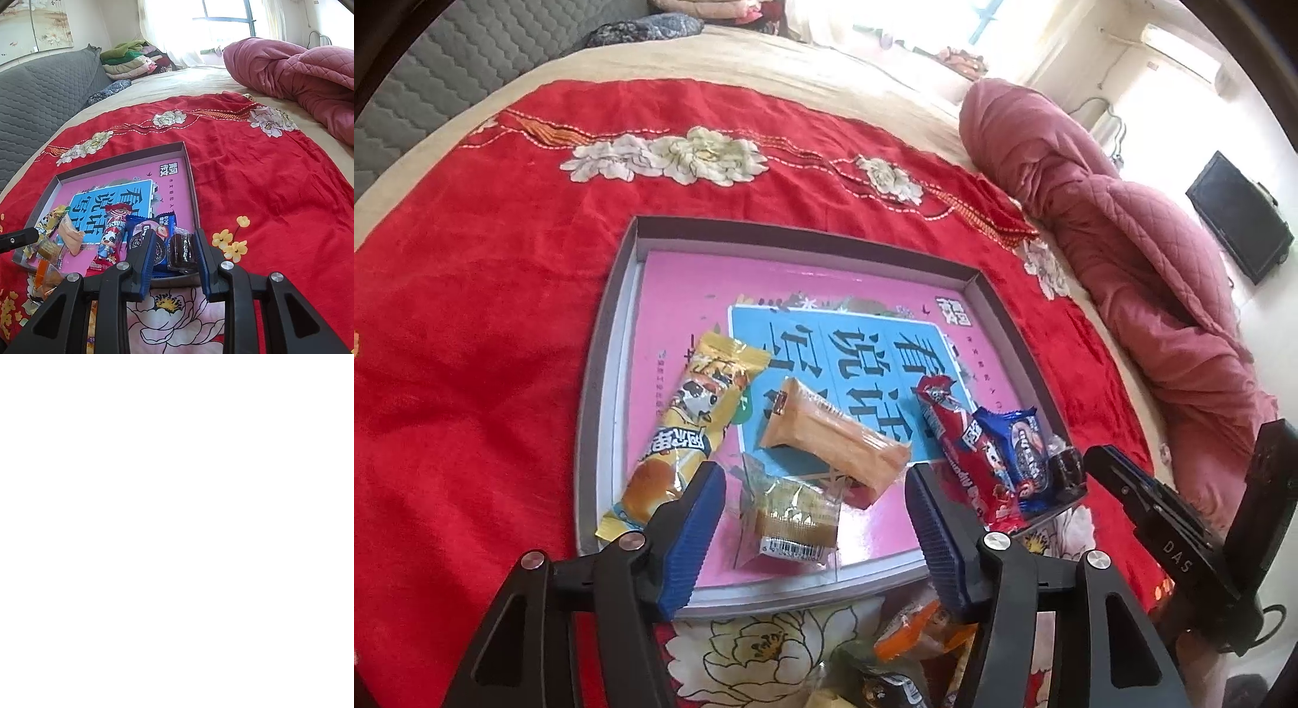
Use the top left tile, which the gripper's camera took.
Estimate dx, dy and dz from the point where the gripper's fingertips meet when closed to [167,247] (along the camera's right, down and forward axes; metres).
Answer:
(-0.010, 0.022, 0.026)

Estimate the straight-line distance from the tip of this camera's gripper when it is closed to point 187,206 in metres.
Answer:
0.090

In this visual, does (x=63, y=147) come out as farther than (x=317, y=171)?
Yes

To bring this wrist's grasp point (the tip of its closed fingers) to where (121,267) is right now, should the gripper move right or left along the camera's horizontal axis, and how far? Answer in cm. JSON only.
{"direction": "left", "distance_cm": 2.9}

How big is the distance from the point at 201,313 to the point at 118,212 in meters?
0.155

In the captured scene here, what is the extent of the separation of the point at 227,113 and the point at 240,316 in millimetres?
439

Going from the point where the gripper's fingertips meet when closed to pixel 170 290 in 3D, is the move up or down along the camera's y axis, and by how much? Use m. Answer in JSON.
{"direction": "down", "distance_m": 0.064}

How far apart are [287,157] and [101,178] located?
1.159ft

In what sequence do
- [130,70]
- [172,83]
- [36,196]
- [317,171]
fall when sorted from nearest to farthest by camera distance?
[317,171] < [36,196] < [172,83] < [130,70]

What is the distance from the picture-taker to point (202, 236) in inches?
4.23

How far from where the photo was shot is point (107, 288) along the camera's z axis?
56 mm

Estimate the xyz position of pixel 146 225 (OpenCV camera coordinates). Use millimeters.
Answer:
(-33, 52, 172)

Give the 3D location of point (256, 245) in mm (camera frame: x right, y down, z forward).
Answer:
(87, 73, 155)

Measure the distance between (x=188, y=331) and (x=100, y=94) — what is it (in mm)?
1363

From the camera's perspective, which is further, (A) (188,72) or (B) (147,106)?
(A) (188,72)

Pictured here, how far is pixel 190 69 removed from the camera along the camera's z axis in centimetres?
131.3

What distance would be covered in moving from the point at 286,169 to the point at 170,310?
0.839 feet

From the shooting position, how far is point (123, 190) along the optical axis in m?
0.268

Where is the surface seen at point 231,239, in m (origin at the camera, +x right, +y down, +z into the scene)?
(0.060, 0.069, 0.169)

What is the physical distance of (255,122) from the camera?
351 millimetres

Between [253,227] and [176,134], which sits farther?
[176,134]

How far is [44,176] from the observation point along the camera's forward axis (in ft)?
1.257

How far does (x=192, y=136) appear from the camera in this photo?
352 millimetres

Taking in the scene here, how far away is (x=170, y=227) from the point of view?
0.550ft

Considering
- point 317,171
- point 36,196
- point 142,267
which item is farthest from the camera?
point 36,196

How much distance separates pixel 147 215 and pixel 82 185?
18.1cm

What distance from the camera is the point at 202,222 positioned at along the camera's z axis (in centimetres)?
19.5
